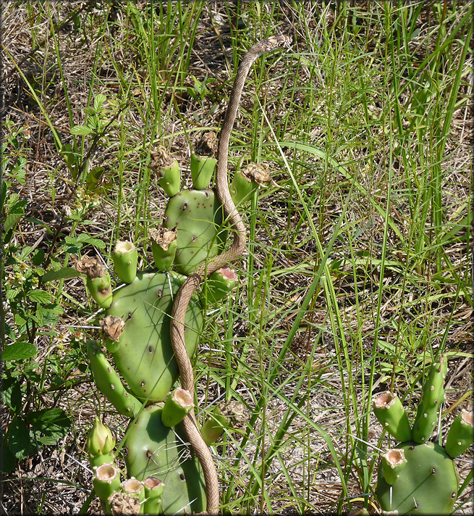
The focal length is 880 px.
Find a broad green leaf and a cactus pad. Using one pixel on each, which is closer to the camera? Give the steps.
Broad green leaf: pixel (50, 422), depth ~ 101.1 cm
Cactus pad: pixel (152, 333), depth ~ 89.7 cm
Depths: 89.7 < 101.1
Answer: cactus pad
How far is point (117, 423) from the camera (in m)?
1.084
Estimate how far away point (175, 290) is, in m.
0.916
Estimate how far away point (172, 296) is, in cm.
91.1
